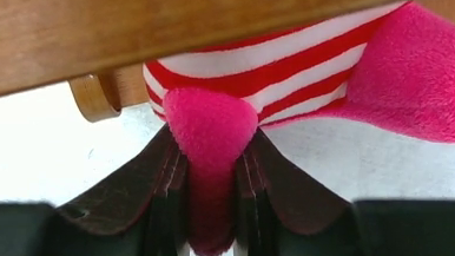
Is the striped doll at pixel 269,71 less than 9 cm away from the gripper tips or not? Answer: Yes.
